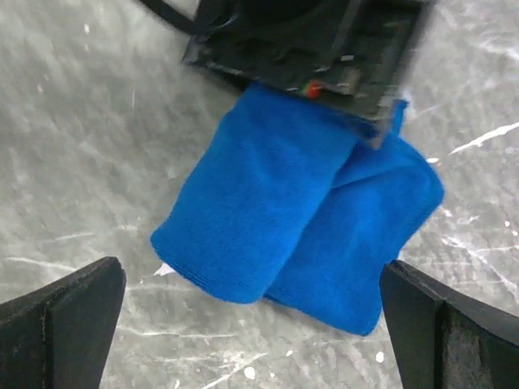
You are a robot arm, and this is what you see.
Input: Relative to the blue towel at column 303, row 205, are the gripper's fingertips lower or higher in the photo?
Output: Lower
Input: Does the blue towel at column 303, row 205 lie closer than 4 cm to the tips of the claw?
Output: Nope
